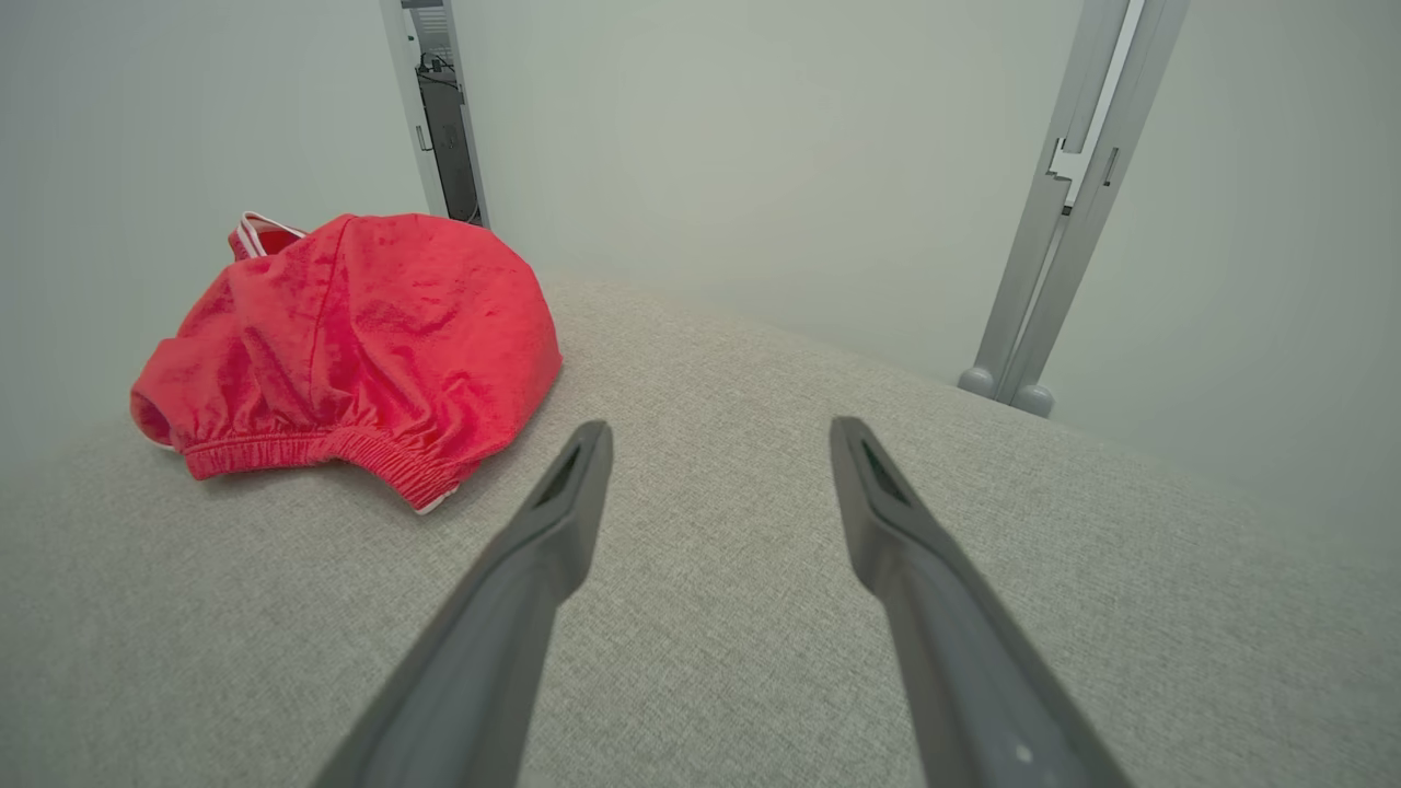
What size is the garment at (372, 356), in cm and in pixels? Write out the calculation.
True size: about 21.4 cm
Opposite edges: (179, 328), (551, 382)
Size in pixels = sqrt((551 - 179)^2 + (382 - 328)^2) = 376 px
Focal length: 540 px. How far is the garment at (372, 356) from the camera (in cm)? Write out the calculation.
Depth = focal length * true size / size in pixels = 540 * 21.4 / 376 = 30.7 cm
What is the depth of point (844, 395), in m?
0.358
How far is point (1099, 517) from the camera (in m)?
0.265
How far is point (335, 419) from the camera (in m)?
0.279
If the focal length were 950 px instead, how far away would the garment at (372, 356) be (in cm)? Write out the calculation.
Depth = focal length * true size / size in pixels = 950 * 21.4 / 376 = 54.1 cm
